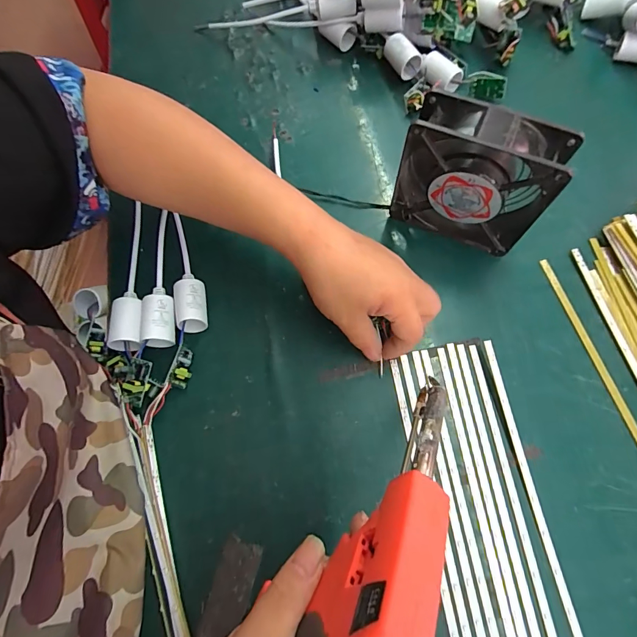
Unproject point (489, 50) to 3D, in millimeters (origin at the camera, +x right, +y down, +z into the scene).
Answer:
(204, -320, 454)

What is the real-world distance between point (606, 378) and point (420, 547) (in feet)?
0.85

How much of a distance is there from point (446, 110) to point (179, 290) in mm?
266

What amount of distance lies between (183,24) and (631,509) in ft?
2.37

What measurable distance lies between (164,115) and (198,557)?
1.110 ft

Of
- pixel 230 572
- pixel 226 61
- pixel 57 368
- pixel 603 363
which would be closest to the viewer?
pixel 57 368

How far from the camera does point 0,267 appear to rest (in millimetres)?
255

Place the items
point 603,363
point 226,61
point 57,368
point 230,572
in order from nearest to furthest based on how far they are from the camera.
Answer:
point 57,368 < point 230,572 < point 603,363 < point 226,61

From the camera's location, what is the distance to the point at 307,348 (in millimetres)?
345

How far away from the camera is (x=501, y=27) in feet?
1.43

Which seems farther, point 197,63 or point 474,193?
point 197,63

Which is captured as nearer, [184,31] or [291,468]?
[291,468]

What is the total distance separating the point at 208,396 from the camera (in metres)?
0.34

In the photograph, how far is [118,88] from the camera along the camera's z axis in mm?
283

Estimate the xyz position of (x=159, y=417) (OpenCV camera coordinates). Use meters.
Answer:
(-0.136, 0.085, 0.326)

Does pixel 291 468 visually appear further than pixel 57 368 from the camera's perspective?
Yes

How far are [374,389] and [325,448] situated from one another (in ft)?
0.21

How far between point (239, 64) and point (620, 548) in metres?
0.62

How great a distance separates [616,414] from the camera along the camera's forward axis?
0.32 meters

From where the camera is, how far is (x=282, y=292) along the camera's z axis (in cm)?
36.5

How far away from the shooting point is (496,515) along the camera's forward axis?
11.72 inches

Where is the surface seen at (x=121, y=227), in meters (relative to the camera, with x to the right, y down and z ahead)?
(-0.232, -0.106, 0.447)

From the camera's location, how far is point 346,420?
0.32 metres
